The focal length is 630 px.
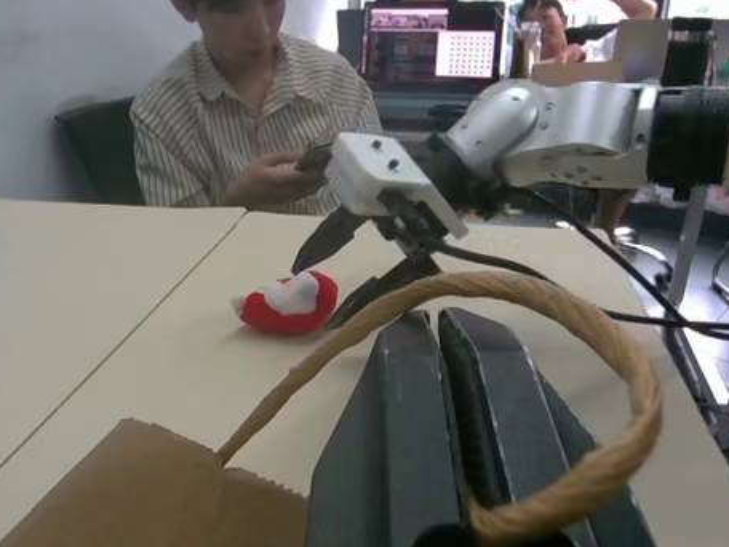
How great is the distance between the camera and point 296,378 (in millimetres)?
116

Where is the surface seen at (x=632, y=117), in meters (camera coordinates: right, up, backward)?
(0.150, 0.087, -0.349)

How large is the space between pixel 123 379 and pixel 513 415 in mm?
430

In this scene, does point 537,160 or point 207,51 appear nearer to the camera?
point 537,160

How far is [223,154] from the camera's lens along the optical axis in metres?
0.95

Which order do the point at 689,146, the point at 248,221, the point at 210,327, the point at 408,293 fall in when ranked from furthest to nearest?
1. the point at 248,221
2. the point at 210,327
3. the point at 689,146
4. the point at 408,293

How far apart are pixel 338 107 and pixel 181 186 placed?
26.5cm

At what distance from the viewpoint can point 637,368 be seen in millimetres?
74

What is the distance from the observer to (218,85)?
36.72 inches

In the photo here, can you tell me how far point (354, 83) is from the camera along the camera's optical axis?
97.9 cm

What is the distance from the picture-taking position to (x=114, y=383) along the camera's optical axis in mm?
444

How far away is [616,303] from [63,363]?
1.442 feet

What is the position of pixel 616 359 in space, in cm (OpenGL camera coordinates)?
(3.1, -1.1, -7.7)

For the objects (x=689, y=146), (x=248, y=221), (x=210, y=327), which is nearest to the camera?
(x=689, y=146)

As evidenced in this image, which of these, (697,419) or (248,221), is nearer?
(697,419)

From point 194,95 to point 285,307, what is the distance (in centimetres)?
57.2

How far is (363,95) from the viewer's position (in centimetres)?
98.3

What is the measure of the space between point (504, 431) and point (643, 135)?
32.7cm

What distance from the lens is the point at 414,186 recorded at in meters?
0.35

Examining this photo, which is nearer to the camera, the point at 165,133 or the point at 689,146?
the point at 689,146

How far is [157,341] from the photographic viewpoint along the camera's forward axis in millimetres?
494

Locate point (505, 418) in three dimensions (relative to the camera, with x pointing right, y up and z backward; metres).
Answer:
(0.015, -0.015, -0.067)

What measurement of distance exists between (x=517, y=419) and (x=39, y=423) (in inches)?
16.36
